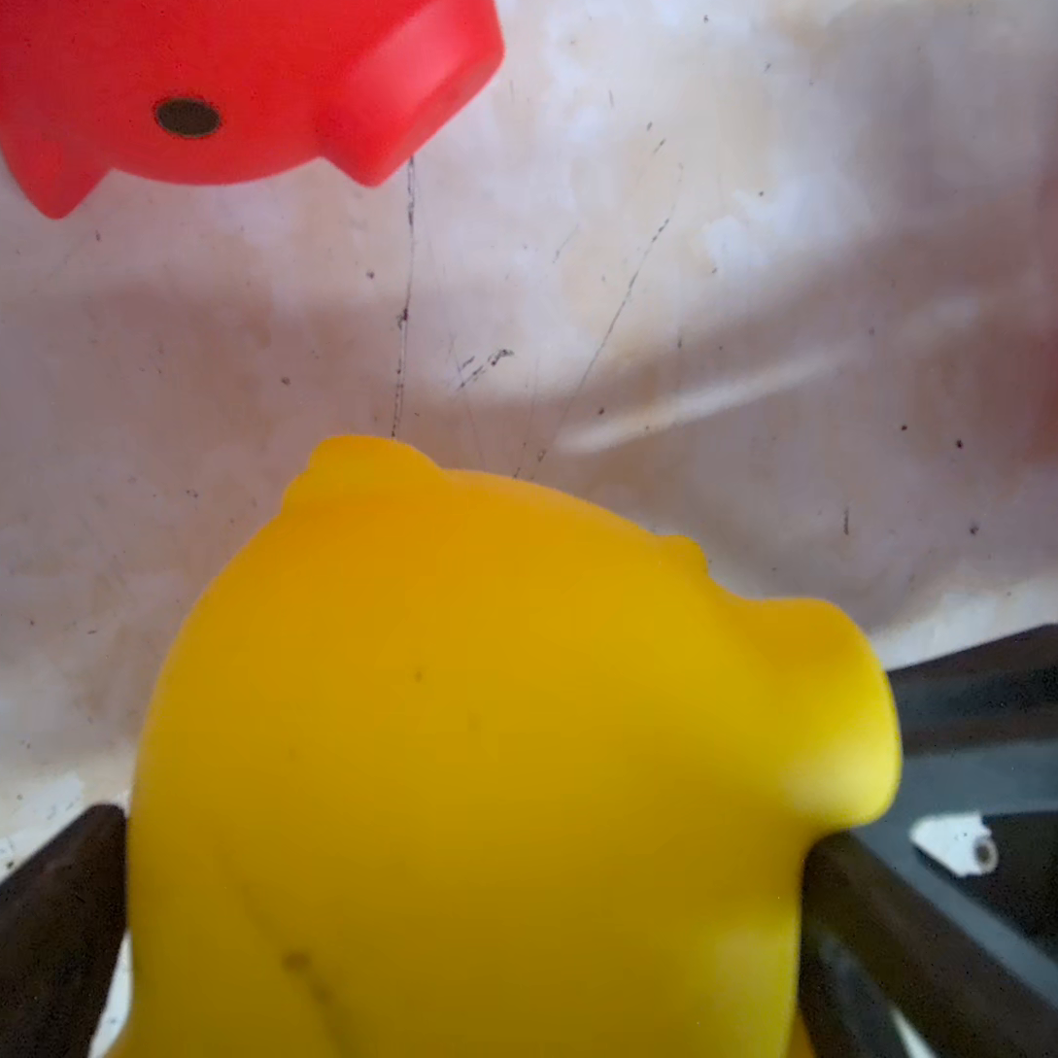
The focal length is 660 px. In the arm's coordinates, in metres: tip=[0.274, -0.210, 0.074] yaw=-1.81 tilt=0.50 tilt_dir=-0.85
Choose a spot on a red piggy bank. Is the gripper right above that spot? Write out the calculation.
Red piggy bank: at (167, 35)
Going straight down, the gripper lands at: (362, 675)
Gap right in the picture ≈ -0.035 m
Gap up in the picture ≈ 0.096 m
Picture right, in the arm's axes = (cos(yaw), sin(yaw)) = (cos(-1.81), sin(-1.81)) = (-0.237, -0.972)
Picture up, in the arm's axes = (-sin(yaw), cos(yaw)) = (0.972, -0.237)
Move = gap right * picture right + gap up * picture up = -0.035 * (-0.237, -0.972) + 0.096 * (0.972, -0.237) = (0.102, 0.011) m
New position = tip + move = (0.274, -0.210) + (0.102, 0.011) = (0.376, -0.199) m
Distance to move = sqrt(0.102^2 + 0.011^2) = 0.103 m
Lined up (within 0.02 m)? 0.103 >= 0.02, so no
